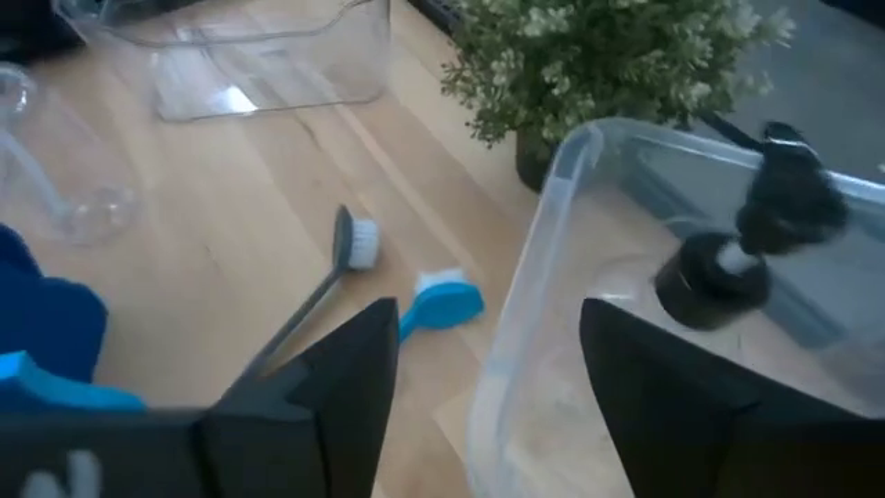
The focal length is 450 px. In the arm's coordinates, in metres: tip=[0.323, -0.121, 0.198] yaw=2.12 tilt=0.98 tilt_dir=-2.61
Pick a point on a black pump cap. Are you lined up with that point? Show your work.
Black pump cap: at (705, 296)
Where the gripper would land if it went straight down: (450, 469)
Gap right in the picture ~ 0.080 m
Gap up in the picture ~ 0.026 m
Picture right, in the arm's axes = (cos(yaw), sin(yaw)) = (cos(2.12), sin(2.12)) = (-0.522, 0.853)
Picture up, in the arm's axes = (-sin(yaw), cos(yaw)) = (-0.853, -0.522)
Move = gap right * picture right + gap up * picture up = 0.080 * (-0.522, 0.853) + 0.026 * (-0.853, -0.522) = (-0.064, 0.055) m
New position = tip + move = (0.323, -0.121) + (-0.064, 0.055) = (0.259, -0.066) m
Length of the move = sqrt((-0.064)**2 + 0.055**2) = 0.084 m
Lined up (within 0.02 m)? 0.084 >= 0.02, so no
